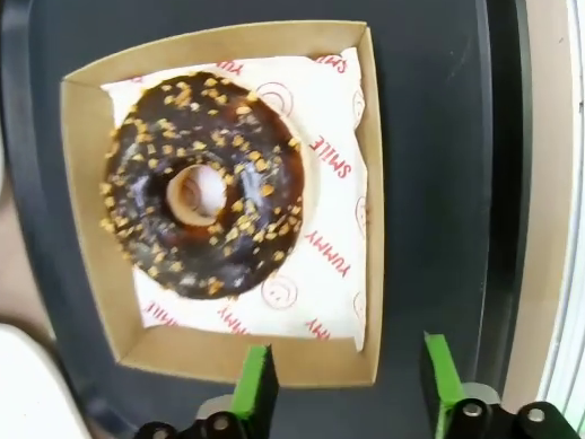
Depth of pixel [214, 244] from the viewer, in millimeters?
It's roughly 169 mm from the lens.
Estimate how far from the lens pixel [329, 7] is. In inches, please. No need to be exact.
I'd estimate 6 in.
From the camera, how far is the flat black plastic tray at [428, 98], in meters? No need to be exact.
0.16 m or so.
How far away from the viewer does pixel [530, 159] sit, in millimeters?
I'd estimate 158 mm.
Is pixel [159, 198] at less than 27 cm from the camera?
yes
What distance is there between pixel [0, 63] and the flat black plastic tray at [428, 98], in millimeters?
I get 235 mm.
